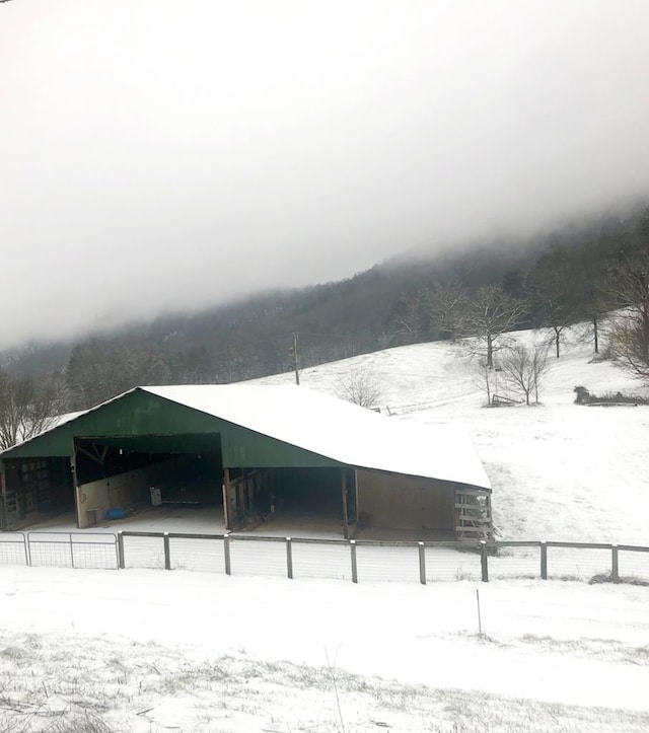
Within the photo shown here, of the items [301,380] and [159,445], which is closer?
[159,445]

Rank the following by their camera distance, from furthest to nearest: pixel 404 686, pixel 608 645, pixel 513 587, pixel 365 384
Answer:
pixel 365 384 → pixel 513 587 → pixel 608 645 → pixel 404 686

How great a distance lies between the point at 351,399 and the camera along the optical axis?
53.8 meters

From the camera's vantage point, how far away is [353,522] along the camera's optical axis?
59.0 feet

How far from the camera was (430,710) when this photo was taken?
21.5ft

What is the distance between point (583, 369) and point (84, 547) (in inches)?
2010

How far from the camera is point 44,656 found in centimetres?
839

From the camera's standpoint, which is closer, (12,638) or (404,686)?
(404,686)

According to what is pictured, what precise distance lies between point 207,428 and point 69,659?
364 inches

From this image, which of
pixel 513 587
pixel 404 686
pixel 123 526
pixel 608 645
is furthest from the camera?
pixel 123 526

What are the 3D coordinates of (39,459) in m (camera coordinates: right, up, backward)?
(-11.22, -3.67, -21.58)

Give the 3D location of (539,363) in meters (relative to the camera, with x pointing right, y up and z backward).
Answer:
(18.52, 0.26, -47.19)

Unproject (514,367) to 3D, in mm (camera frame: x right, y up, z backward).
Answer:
(15768, -84, -45531)

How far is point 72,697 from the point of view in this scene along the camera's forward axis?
271 inches

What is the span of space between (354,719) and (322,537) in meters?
10.5

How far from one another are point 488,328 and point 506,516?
44.9 meters

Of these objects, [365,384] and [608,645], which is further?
[365,384]

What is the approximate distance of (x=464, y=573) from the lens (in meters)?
13.0

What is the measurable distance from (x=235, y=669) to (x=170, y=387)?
1354 centimetres

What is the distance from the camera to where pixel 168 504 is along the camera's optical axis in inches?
880

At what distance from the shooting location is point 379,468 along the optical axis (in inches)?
630

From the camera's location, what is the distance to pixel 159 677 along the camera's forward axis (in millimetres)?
7574

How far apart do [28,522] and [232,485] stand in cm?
832
